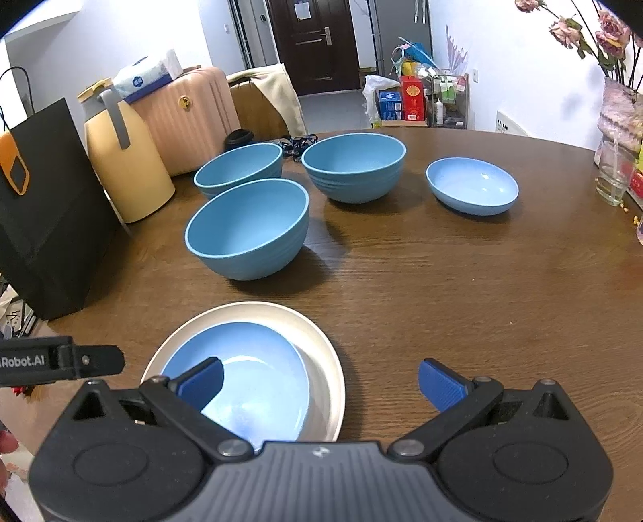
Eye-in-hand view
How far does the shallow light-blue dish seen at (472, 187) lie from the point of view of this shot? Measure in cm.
39.4 centimeters.
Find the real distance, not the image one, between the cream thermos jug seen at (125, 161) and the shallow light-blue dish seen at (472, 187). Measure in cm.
61.1 centimeters.
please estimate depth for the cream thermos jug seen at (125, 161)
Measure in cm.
43.4 centimeters.
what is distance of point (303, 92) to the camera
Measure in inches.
155.4 inches.
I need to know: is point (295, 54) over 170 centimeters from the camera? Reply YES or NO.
YES.
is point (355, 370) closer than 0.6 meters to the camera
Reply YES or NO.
YES.
